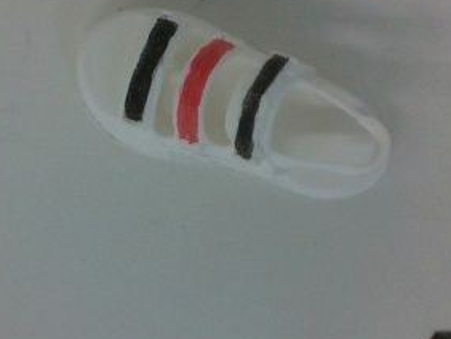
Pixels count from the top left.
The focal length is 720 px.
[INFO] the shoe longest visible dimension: 5.1 inches
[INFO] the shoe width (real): 1.7 inches
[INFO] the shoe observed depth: 10.1 inches
